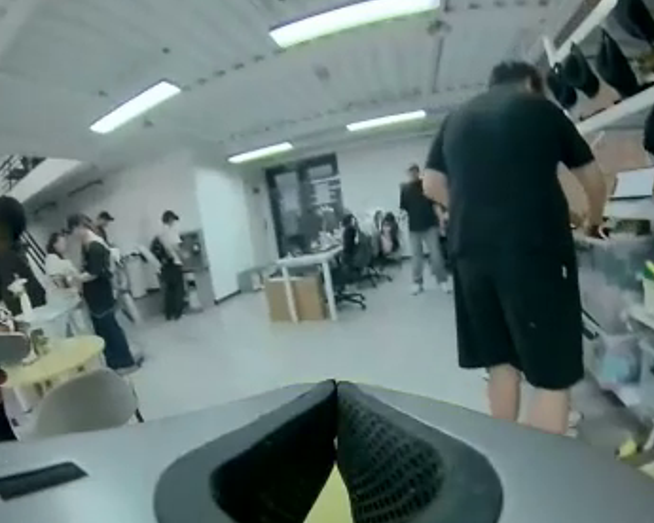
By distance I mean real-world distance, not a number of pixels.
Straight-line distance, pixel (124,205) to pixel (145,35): 3.63 m.
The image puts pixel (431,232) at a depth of 3.45 m.
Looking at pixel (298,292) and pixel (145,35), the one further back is pixel (298,292).
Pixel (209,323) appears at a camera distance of 3.71 m.
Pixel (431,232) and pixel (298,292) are 1.80 m apart.
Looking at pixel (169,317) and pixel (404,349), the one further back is pixel (169,317).
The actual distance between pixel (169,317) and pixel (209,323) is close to 0.87 m.
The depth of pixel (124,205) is 4.53 m.
